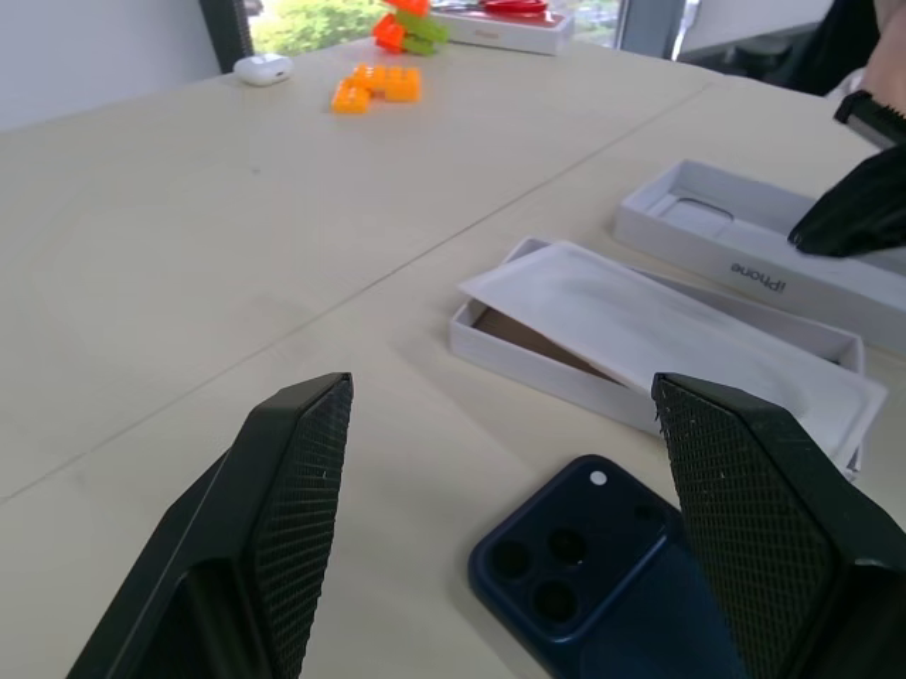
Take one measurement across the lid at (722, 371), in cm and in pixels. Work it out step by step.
Real span: about 16.9 cm
Opposite edges: (499, 267), (862, 436)
Span in the image = sqrt((862 - 499)^2 + (436 - 267)^2) = 400 px
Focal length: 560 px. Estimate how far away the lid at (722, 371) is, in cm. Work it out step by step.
Depth = focal length * real span / span in the image = 560 * 16.9 / 400 = 23.7 cm
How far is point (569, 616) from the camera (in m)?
0.172
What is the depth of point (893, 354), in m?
0.280
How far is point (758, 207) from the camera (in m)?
0.365
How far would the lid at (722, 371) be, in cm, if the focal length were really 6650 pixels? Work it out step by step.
Depth = focal length * real span / span in the image = 6650 * 16.9 / 400 = 281.0 cm
